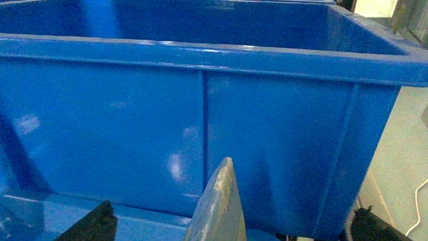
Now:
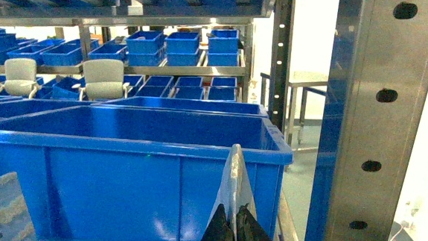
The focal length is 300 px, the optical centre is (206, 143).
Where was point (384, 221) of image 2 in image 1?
out of view
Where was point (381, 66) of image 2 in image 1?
out of view
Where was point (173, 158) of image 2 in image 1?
[190, 71]
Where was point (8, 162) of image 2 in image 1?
out of view
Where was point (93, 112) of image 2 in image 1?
[83, 3]
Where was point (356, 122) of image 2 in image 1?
out of view
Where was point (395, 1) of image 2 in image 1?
out of view
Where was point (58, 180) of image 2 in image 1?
[7, 112]
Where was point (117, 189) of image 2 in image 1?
[99, 126]
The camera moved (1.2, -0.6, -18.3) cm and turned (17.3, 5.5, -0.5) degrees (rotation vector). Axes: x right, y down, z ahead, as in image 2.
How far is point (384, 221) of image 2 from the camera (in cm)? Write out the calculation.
Match in image 1: out of view, so can't triangulate
Depth ≈ 22.3 cm
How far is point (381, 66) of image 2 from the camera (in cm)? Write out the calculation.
Match in image 1: out of view, so can't triangulate
Depth ≈ 18.4 cm
